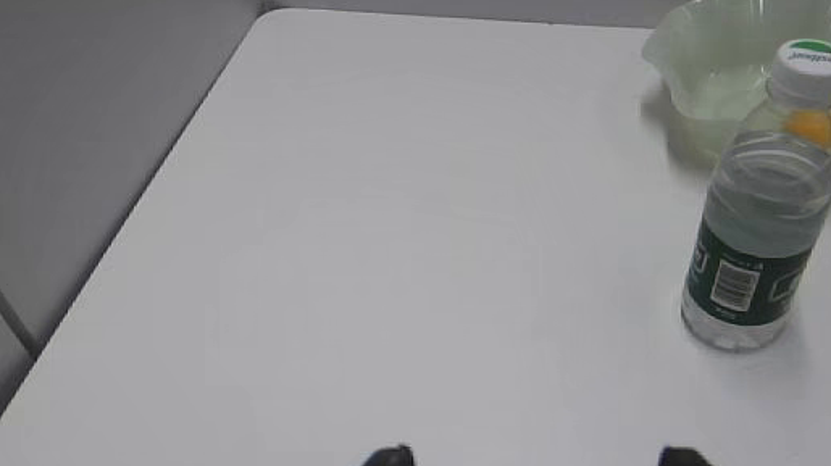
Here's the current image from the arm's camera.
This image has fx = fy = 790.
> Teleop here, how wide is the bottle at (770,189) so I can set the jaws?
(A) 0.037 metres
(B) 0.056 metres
(B)
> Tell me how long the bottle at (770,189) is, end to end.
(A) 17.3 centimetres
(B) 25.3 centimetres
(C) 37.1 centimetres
(A)
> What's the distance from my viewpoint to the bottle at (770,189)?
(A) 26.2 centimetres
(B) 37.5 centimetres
(B)
